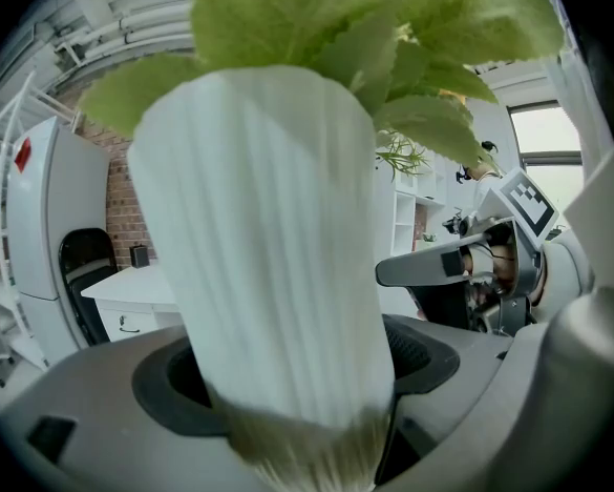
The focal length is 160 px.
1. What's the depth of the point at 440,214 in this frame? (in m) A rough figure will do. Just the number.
1.6
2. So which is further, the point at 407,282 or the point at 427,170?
point at 427,170
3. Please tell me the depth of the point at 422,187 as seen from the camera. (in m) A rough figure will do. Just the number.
1.4
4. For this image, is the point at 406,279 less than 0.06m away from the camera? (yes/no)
No
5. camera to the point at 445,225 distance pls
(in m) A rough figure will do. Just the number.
1.1
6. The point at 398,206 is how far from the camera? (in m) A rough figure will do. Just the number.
1.3
